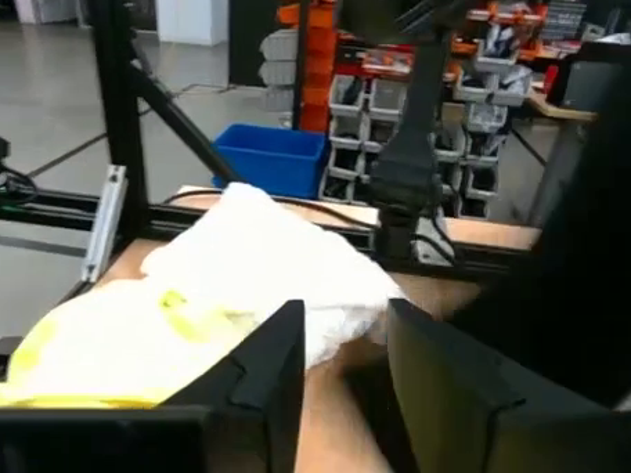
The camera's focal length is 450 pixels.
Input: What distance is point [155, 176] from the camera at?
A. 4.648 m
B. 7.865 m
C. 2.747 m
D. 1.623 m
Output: C
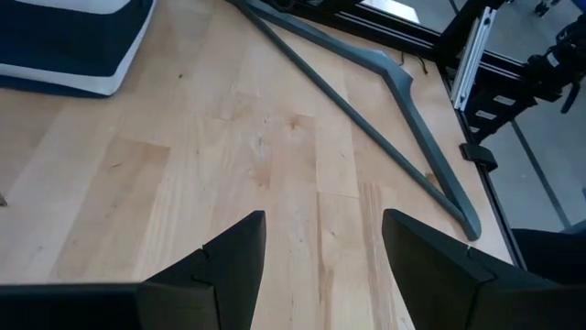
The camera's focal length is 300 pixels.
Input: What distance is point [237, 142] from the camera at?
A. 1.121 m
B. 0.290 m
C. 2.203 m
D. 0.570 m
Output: B
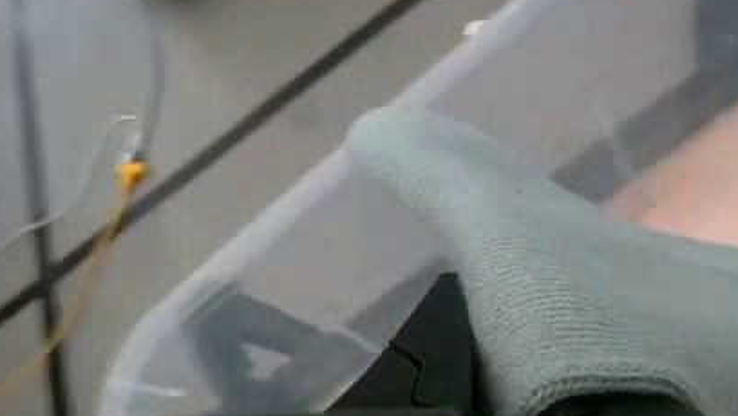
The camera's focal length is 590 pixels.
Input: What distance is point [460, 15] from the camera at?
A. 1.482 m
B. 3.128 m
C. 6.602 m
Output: A
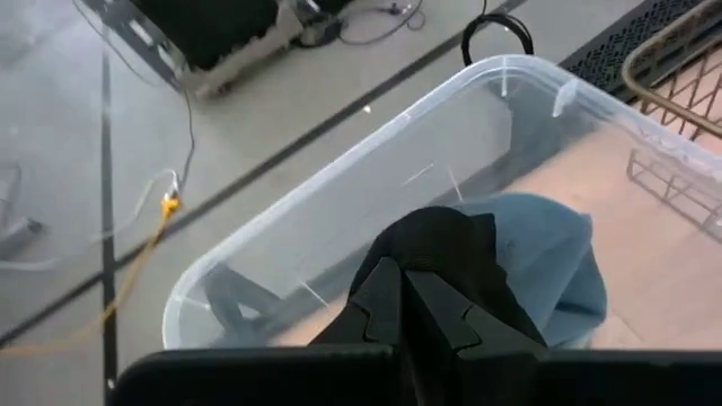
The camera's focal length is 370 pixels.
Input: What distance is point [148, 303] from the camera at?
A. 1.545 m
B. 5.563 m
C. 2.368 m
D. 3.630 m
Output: A
